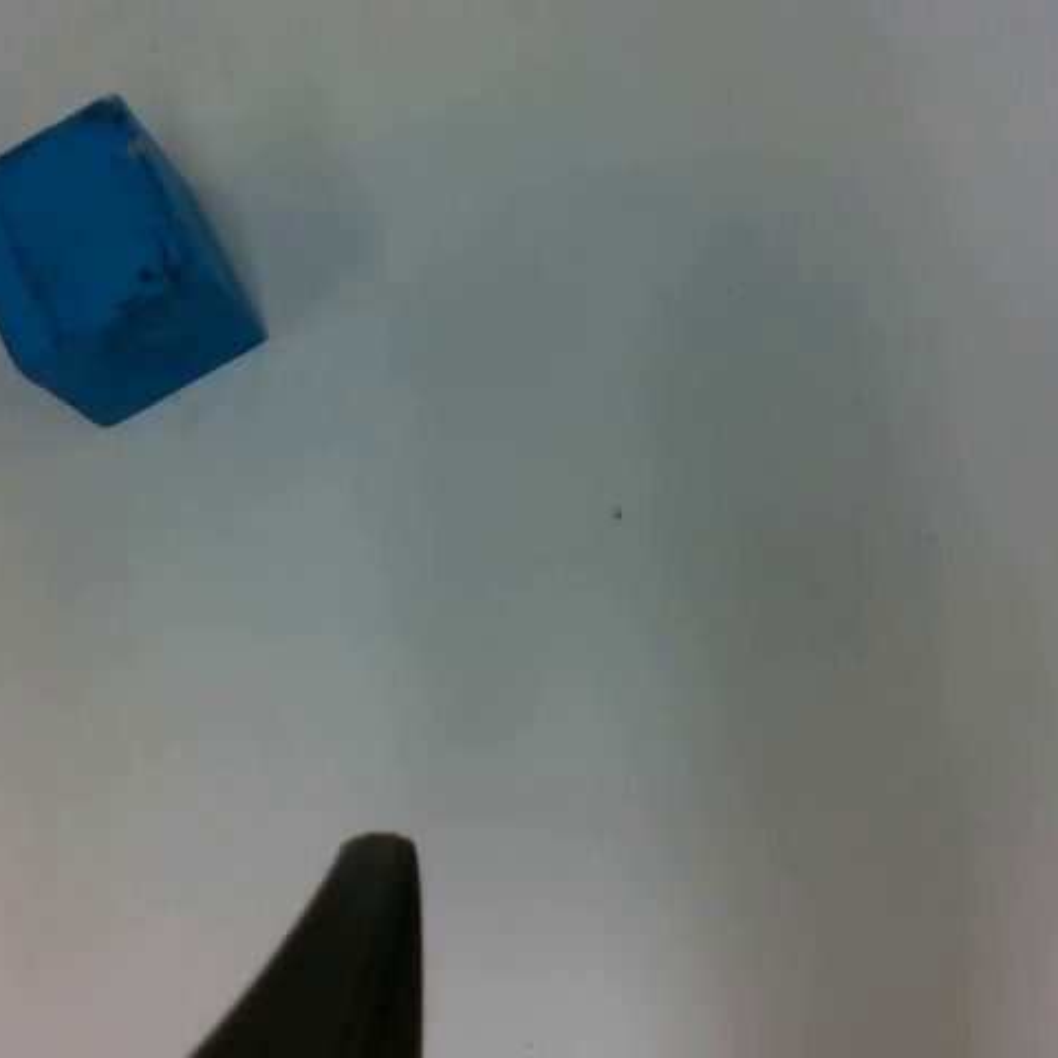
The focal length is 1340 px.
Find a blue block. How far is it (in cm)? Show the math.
Position in the image: (100, 270)
Edges: (27, 142), (167, 392)
Span in the image = sqrt((167 - 27)^2 + (392 - 142)^2) = 287 px
True span: about 6.6 cm
Distance = focal length * true span / span in the image = 1340 * 6.6 / 287 = 30.8 cm
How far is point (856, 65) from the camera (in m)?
0.339
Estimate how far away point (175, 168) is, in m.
0.343
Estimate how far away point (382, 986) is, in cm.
8.7
